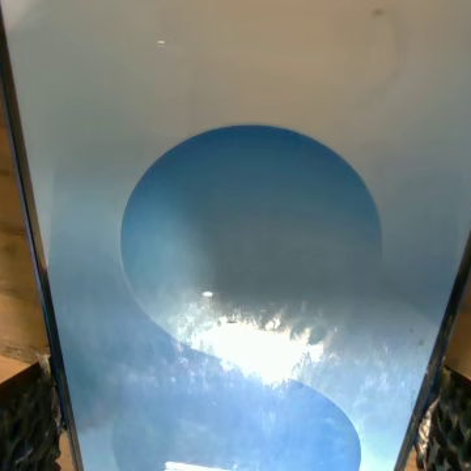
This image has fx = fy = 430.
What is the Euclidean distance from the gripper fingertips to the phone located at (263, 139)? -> Roughly 6 centimeters.
